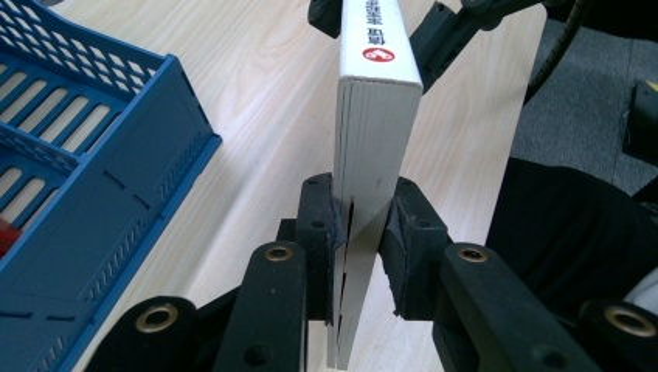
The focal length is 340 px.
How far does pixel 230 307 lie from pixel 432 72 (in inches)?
4.73

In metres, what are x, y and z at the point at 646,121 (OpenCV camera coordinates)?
(1.052, -0.211, 1.100)

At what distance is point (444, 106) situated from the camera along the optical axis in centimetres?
32.3

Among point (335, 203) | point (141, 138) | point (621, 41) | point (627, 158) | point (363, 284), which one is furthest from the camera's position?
point (621, 41)

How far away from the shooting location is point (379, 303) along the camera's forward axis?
9.63 inches

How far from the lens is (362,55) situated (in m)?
0.074

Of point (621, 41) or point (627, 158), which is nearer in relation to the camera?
point (627, 158)

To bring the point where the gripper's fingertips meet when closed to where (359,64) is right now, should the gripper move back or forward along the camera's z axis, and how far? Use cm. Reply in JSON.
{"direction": "back", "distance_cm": 4.2}

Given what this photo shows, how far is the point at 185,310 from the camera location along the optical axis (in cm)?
5.8

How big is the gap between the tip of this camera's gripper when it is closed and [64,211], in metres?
0.161

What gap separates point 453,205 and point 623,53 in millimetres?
1496

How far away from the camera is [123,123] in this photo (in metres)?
0.191

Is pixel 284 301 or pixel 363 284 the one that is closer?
pixel 284 301

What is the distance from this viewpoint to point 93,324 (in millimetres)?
228

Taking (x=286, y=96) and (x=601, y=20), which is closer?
(x=286, y=96)

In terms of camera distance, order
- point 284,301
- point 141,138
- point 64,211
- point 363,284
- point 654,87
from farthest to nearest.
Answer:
point 654,87
point 141,138
point 64,211
point 363,284
point 284,301

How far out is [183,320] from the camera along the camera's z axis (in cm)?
5.7

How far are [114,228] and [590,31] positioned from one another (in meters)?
1.714

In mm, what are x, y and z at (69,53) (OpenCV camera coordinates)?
(-216, -111, 279)

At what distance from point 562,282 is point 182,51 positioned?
0.430m

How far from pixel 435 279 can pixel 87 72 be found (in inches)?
13.33

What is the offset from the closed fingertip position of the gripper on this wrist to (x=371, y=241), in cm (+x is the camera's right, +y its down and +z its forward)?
(0.2, 0.9, -1.6)

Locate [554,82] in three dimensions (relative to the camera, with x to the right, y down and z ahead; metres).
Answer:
(0.808, -0.365, 1.181)

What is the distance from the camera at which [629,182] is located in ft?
3.372

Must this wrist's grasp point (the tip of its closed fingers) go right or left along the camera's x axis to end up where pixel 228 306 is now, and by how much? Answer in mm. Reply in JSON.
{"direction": "left", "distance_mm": 30}

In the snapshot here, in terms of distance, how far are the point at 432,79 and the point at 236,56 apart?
0.253 meters

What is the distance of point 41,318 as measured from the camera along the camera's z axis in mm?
188
